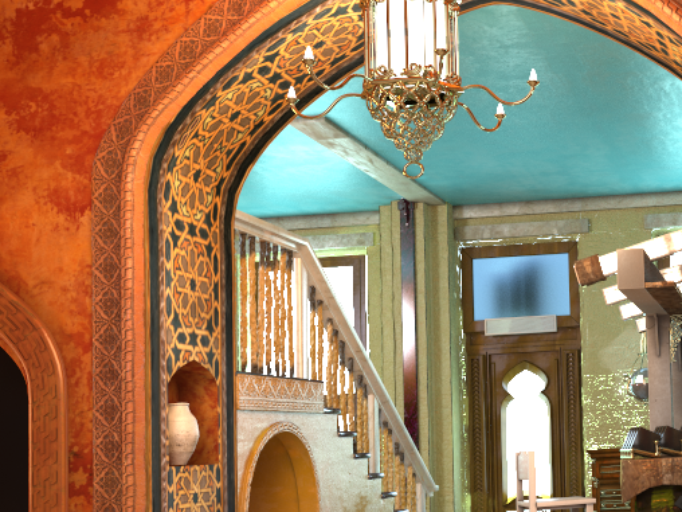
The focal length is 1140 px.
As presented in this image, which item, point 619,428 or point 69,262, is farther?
point 619,428

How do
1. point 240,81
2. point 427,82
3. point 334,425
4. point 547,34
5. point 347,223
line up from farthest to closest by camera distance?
point 347,223
point 334,425
point 547,34
point 240,81
point 427,82

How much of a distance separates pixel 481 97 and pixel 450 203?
445 centimetres

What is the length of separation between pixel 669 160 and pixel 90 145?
270 inches

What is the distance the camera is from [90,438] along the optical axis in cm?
732

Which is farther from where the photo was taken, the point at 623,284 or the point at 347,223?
the point at 347,223

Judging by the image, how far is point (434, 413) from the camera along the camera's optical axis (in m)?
14.3

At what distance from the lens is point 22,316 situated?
754cm

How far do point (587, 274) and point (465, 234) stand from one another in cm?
717

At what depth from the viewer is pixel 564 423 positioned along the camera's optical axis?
46.4 feet

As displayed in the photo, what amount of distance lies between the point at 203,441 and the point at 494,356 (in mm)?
7220

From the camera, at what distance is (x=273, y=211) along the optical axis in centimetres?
1535

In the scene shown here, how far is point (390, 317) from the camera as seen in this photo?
578 inches

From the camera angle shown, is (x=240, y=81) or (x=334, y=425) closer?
(x=240, y=81)

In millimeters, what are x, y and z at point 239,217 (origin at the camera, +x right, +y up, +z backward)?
(-663, 256, -8604)

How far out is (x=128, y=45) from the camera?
7605mm

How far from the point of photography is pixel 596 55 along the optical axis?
9165mm

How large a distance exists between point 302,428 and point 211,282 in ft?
5.65

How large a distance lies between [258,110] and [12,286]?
180cm

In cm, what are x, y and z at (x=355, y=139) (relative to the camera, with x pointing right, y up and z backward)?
(14, 113, -1181)

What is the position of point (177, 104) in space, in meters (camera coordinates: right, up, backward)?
(-0.90, 0.86, -7.41)

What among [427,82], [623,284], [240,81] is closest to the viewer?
[427,82]

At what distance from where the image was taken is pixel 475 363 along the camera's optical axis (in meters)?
14.7
